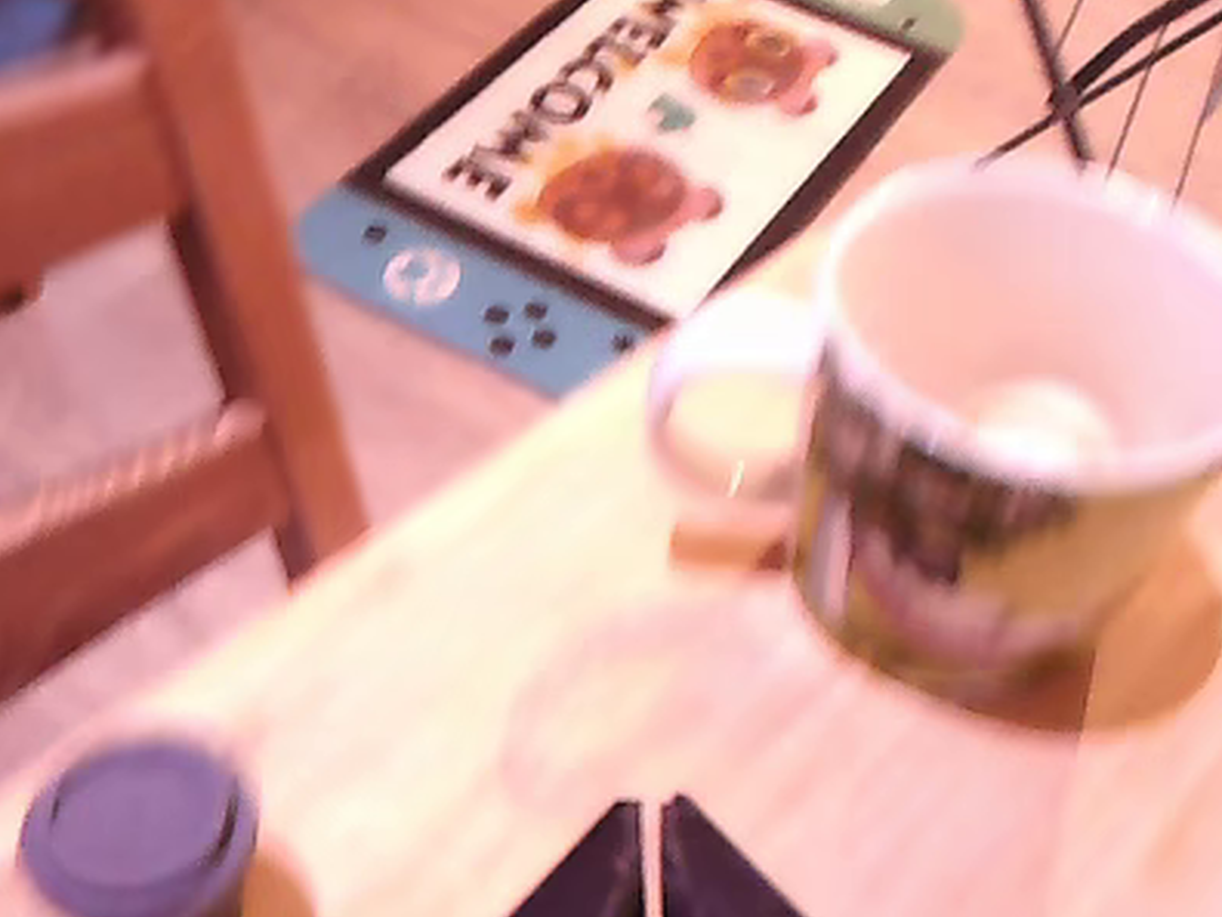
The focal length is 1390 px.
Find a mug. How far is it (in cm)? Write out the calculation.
Position in the image: (1032, 350)
Edges: (793, 572), (1177, 201)
Apparent size = sqrt((1177 - 793)^2 + (572 - 201)^2) = 534 px
Real size: about 10.4 cm
Distance from the camera = focal length * real size / apparent size = 1390 * 10.4 / 534 = 27.1 cm
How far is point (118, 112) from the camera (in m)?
0.395
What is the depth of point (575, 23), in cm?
168.1
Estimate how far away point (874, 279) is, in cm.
27.3
